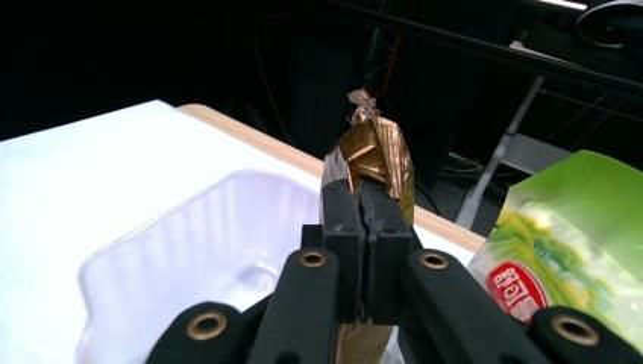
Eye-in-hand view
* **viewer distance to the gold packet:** 5 in
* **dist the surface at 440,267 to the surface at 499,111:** 69 in
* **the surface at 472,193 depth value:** 61 in
